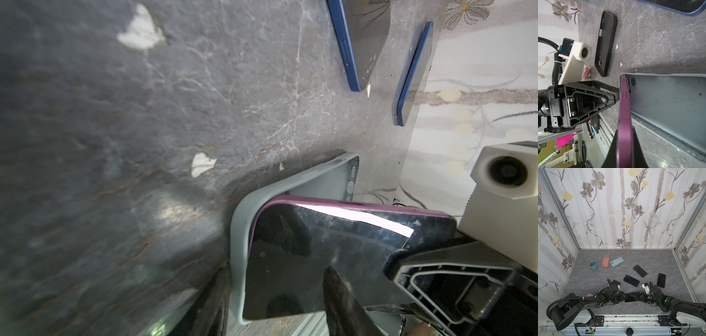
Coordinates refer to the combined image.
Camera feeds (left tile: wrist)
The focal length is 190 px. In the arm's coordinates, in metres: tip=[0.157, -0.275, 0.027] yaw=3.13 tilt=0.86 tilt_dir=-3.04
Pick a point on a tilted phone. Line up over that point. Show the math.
Tilted phone: pixel (305, 256)
Going straight down, the gripper lands at: (272, 273)
Offset right in the picture ≈ 0.017 m
Offset up in the picture ≈ 0.003 m
Picture right, in the arm's axes = (cos(yaw), sin(yaw)) = (cos(3.13), sin(3.13)) = (-1.000, 0.012)
Picture up, in the arm's axes = (-sin(yaw), cos(yaw)) = (-0.012, -1.000)
Move = offset right × picture right + offset up × picture up = 0.017 × (-1.000, 0.012) + 0.003 × (-0.012, -1.000) = (-0.017, -0.003) m
Target = tip + move = (0.157, -0.275) + (-0.017, -0.003) = (0.140, -0.278) m
Length of the move = √((-0.017)² + (-0.003)²) = 0.017 m
Already lined up (within 0.02 m)? 0.017 < 0.02, so yes
